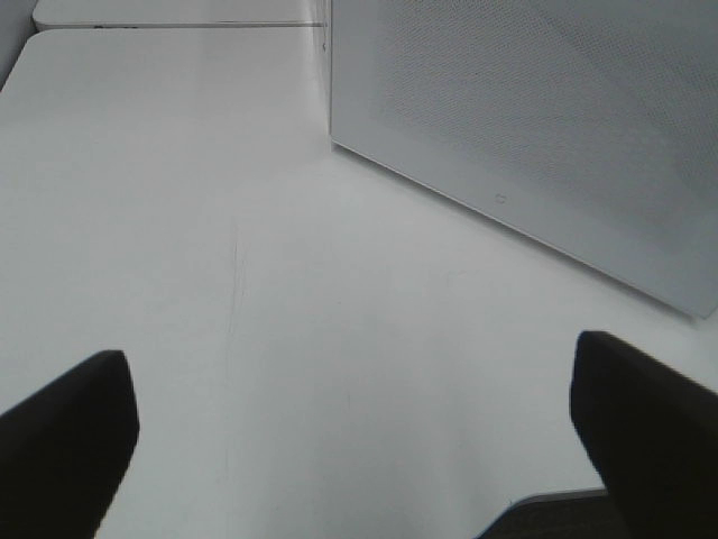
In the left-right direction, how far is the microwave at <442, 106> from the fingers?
My estimate is 6.7 cm right.
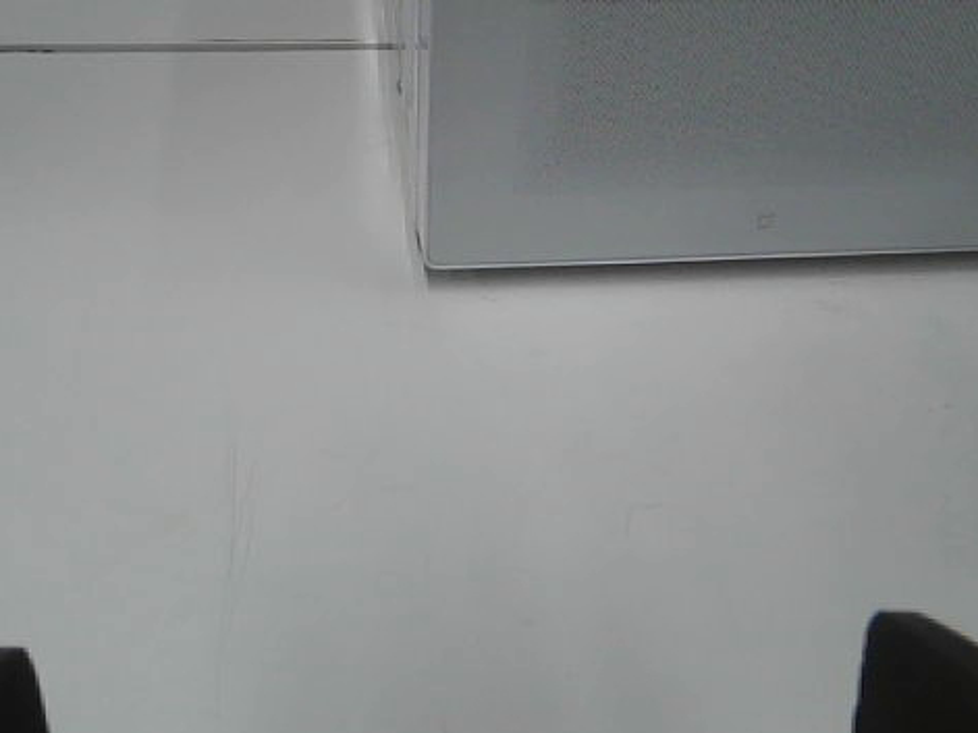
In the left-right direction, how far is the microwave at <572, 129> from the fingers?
My estimate is 5.7 cm right.
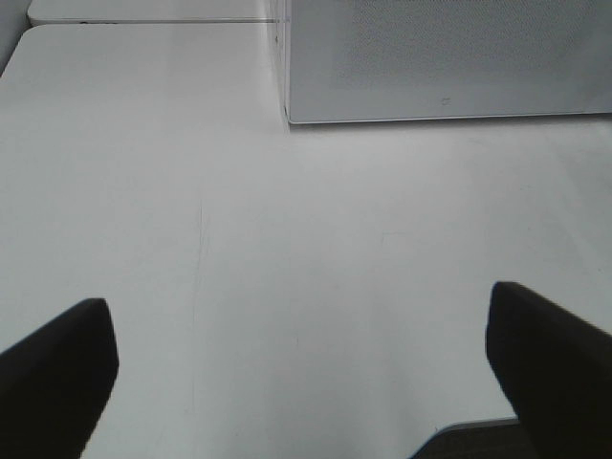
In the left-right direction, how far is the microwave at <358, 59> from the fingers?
My estimate is 5.9 cm right.
